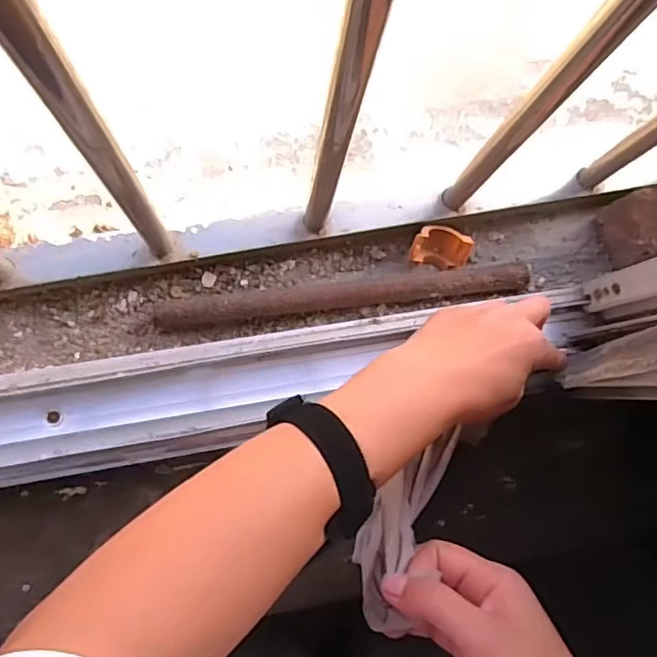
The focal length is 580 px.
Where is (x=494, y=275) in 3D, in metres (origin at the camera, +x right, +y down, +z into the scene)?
(0.135, -0.044, 0.475)

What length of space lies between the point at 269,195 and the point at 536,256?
236 millimetres

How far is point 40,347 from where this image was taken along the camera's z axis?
0.452m

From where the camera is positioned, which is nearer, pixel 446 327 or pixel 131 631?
pixel 131 631

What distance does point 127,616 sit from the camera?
22.4 centimetres

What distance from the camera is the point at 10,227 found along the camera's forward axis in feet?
1.515

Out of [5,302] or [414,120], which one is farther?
[414,120]

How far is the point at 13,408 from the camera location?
429 millimetres

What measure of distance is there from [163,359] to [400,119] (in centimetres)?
29.0

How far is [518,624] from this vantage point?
0.312 m

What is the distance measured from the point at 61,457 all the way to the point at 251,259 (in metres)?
0.207

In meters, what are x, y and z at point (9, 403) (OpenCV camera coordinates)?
(-0.235, 0.055, 0.429)

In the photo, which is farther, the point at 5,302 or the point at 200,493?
the point at 5,302

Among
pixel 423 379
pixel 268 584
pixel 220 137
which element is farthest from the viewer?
pixel 220 137

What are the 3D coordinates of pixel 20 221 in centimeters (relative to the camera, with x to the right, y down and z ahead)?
(-24.6, -8.5, 46.5)

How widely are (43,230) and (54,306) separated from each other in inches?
2.59

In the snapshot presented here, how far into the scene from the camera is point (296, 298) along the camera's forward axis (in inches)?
18.13

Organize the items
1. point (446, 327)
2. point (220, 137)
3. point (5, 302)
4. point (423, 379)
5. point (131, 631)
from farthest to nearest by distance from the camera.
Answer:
point (220, 137), point (5, 302), point (446, 327), point (423, 379), point (131, 631)

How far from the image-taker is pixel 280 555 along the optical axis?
264 millimetres

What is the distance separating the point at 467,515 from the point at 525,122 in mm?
303

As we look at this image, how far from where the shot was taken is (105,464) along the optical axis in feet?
1.415

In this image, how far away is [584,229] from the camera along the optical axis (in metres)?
0.512

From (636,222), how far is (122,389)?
423mm
